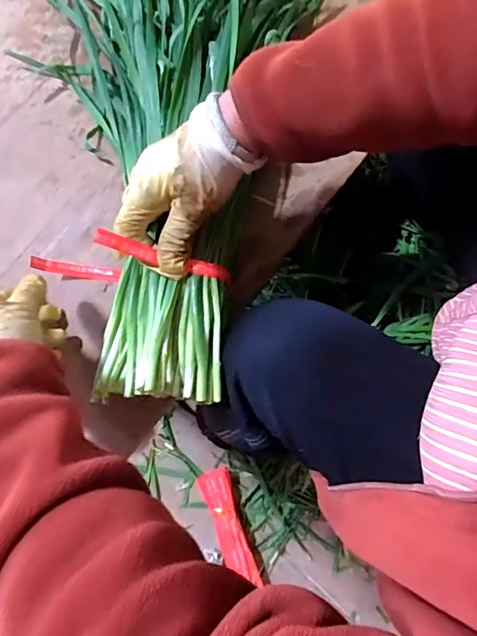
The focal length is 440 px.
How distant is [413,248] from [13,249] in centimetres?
47.2

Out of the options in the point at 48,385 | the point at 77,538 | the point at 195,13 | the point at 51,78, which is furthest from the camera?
the point at 51,78

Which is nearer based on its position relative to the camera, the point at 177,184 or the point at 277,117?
the point at 277,117

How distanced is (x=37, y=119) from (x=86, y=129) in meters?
0.051

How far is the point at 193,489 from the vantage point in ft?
2.531

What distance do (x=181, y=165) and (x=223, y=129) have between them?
37 millimetres

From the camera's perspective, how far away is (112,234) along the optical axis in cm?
32.3

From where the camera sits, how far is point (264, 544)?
741 millimetres

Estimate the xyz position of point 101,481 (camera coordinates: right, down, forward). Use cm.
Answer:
(-7.5, 9.0, 25.6)

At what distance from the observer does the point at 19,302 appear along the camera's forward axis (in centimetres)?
33.7

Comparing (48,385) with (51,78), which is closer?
(48,385)

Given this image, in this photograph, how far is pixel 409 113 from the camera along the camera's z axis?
0.260 meters

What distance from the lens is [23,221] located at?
17.56 inches

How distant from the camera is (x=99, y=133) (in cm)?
44.4

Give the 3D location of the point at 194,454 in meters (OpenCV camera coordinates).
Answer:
(-0.071, 0.223, 0.751)

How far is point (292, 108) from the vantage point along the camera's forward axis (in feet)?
0.868

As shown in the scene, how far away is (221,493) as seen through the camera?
0.722 metres

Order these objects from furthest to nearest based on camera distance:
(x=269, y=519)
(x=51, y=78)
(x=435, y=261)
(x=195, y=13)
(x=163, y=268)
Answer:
1. (x=269, y=519)
2. (x=435, y=261)
3. (x=51, y=78)
4. (x=195, y=13)
5. (x=163, y=268)

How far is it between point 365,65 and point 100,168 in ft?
0.954

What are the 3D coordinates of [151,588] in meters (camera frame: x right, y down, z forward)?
(-0.039, 0.121, 0.209)

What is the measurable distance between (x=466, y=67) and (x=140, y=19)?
1.006ft

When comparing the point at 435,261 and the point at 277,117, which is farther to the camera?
the point at 435,261

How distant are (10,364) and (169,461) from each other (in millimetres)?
519
